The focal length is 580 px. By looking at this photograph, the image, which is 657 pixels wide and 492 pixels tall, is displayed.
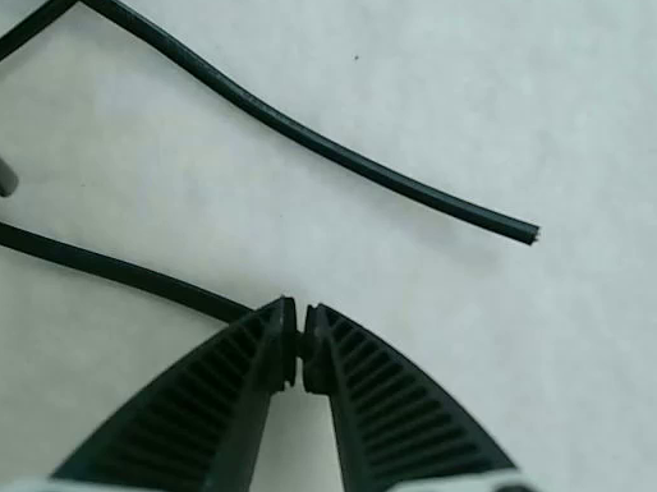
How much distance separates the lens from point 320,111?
5.38 inches

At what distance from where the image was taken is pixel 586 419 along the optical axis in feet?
0.419

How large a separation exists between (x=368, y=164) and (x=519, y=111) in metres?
0.036

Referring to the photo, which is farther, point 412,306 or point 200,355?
point 412,306

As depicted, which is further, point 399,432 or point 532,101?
point 532,101

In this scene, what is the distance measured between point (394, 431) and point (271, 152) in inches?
2.84

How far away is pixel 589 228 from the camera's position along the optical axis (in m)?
0.131

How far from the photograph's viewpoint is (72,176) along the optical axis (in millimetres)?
139

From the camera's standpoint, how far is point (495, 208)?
13.2 cm

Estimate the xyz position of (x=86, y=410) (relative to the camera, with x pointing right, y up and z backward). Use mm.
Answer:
(-56, -38, -133)

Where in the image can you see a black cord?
(65, 256)

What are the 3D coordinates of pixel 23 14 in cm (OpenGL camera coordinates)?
(-7.6, 5.8, -14.4)

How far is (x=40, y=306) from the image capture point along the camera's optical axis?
136mm

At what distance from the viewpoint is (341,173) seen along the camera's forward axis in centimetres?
13.5

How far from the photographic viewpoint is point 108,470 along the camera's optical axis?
0.270 ft

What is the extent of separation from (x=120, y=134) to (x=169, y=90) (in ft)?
0.052

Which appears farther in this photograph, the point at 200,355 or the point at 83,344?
the point at 83,344

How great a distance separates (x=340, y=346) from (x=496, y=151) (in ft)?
0.190
